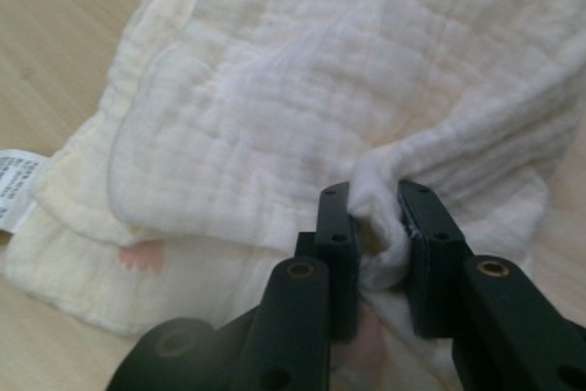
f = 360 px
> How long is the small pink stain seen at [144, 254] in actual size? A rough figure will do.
12 millimeters
